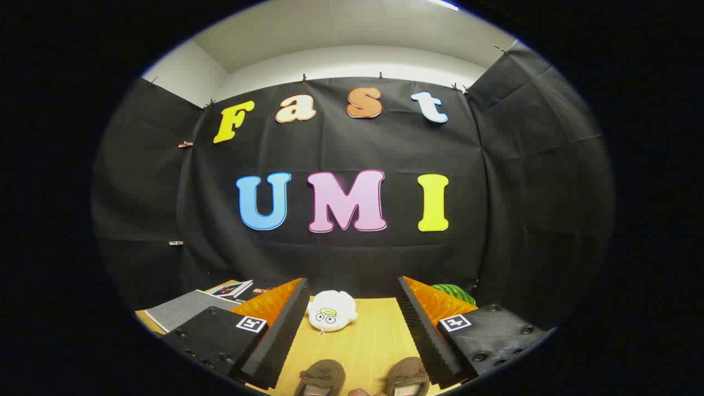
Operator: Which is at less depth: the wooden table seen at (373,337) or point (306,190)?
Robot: the wooden table seen at (373,337)
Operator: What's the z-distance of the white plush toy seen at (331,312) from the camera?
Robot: 41.2cm
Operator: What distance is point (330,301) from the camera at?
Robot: 45.0cm
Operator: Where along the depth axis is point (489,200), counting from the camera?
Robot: 77.5cm
